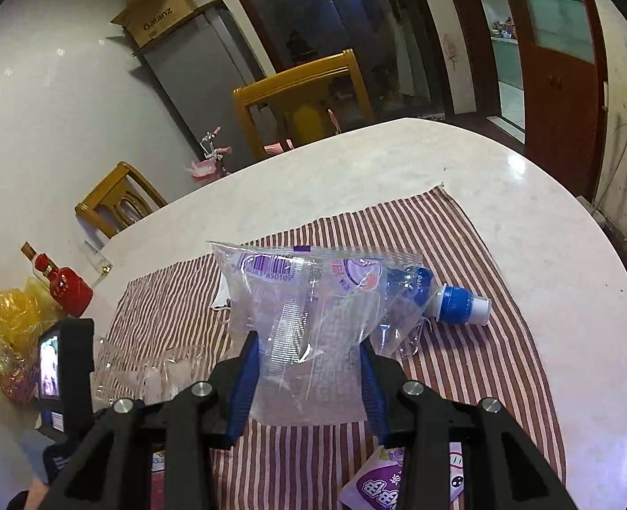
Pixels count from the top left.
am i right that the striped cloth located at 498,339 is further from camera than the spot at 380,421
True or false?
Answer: True
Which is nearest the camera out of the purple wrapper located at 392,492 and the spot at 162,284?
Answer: The purple wrapper located at 392,492
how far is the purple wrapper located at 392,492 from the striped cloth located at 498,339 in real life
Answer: 148 millimetres
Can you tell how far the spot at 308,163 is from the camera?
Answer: 538 millimetres
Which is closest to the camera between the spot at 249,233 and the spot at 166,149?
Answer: The spot at 249,233
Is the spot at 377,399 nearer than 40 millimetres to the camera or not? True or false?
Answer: False
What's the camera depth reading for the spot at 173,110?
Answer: 1578 millimetres
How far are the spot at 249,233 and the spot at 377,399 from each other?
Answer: 380 millimetres
